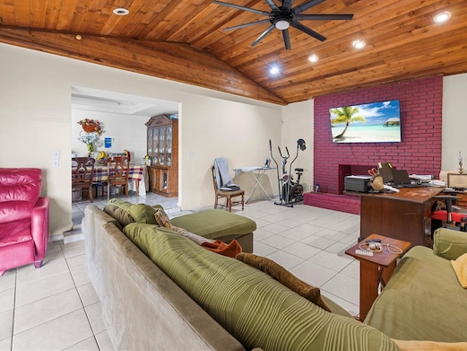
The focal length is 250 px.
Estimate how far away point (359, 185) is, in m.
3.04
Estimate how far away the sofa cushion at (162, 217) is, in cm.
179.6
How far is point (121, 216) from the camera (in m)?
1.83
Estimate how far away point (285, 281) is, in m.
0.92
